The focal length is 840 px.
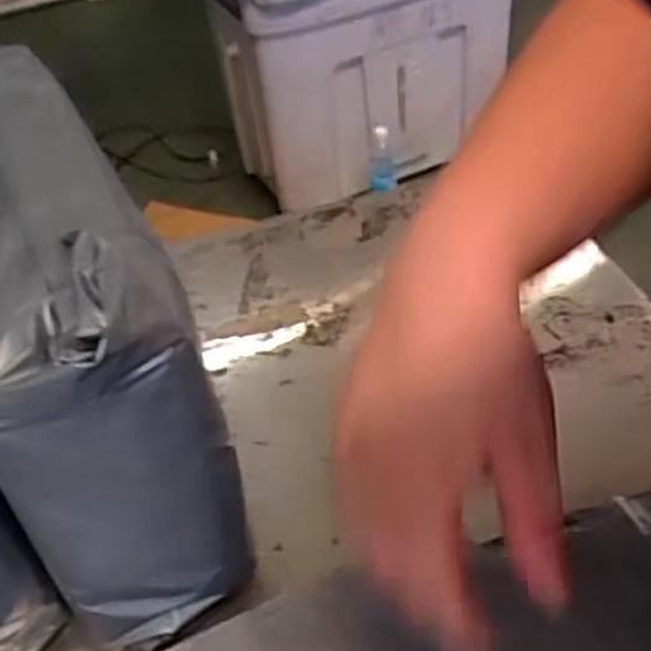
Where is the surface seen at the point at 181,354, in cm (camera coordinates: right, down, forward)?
(-5.5, 1.1, 32.0)

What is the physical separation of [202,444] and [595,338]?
0.299 metres

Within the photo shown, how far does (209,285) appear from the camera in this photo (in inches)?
24.53

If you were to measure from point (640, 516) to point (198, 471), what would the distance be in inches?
9.08

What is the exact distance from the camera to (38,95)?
50.3 centimetres

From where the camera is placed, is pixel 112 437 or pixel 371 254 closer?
pixel 112 437

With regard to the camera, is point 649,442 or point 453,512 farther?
point 649,442

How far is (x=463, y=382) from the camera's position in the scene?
0.957ft

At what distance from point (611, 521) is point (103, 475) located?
0.831 ft

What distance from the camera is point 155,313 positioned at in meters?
0.313

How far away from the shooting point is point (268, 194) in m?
2.589

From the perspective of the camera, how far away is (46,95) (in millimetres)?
506

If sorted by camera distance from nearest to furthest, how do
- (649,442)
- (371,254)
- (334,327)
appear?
(649,442) < (334,327) < (371,254)

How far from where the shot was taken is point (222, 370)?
54.6 centimetres

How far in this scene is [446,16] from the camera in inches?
102.23

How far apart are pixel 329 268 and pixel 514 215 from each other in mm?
317

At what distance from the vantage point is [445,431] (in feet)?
0.963

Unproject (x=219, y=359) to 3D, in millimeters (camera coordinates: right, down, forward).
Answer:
(-69, 22, 551)

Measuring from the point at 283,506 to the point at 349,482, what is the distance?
0.160 m

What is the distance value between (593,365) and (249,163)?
2.140 metres

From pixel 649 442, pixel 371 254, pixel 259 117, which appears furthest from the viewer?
pixel 259 117

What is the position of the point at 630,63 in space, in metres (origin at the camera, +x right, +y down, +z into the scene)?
(0.117, -0.100, 0.328)

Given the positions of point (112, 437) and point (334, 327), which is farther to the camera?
point (334, 327)
